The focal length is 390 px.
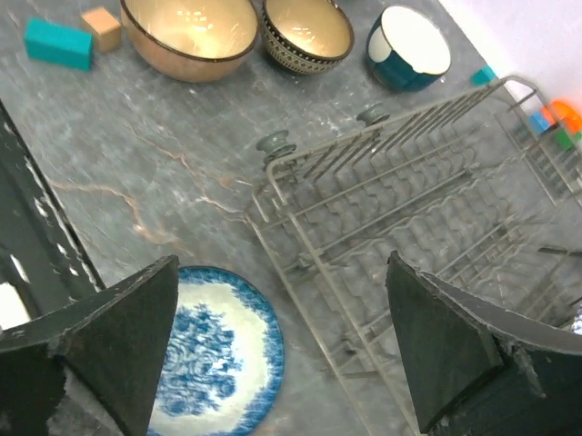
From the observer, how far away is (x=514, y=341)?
2.80 inches

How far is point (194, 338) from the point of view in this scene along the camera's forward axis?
0.987 ft

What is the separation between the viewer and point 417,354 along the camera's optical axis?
0.12m

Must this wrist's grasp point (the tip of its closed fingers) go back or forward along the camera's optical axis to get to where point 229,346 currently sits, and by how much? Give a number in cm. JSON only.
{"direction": "forward", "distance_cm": 15.6}

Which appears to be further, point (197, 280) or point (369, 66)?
point (369, 66)

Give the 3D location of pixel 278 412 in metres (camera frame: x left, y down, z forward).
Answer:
(0.010, 0.158, 0.315)

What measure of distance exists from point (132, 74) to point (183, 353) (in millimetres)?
271

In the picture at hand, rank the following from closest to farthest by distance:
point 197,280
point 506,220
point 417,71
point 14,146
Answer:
point 197,280 < point 14,146 < point 417,71 < point 506,220

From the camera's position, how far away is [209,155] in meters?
0.38

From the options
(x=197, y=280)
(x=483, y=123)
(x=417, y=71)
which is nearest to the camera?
(x=197, y=280)

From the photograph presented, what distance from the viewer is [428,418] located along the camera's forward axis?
10.7cm

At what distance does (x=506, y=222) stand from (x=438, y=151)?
132mm

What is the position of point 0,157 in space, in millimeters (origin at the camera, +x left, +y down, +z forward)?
(228, -47, 303)

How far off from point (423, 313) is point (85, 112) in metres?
0.35

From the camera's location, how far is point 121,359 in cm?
9.6

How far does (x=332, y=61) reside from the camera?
42.9 centimetres

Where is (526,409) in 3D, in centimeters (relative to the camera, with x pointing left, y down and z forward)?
(-3.9, 3.2, 6.5)

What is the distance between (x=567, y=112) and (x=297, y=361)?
598 mm

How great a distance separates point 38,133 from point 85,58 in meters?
0.08

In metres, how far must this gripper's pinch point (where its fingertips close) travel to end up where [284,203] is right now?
0.14

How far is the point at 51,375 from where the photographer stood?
68mm

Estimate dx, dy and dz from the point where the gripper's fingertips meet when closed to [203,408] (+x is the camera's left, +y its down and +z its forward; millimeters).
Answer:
(59, 118, 128)

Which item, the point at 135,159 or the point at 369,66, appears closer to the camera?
the point at 135,159

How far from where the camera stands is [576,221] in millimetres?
599

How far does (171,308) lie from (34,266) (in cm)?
20.6

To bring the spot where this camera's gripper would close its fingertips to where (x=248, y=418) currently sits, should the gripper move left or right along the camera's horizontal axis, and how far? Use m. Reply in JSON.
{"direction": "left", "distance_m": 0.026}

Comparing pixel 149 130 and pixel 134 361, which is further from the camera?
pixel 149 130
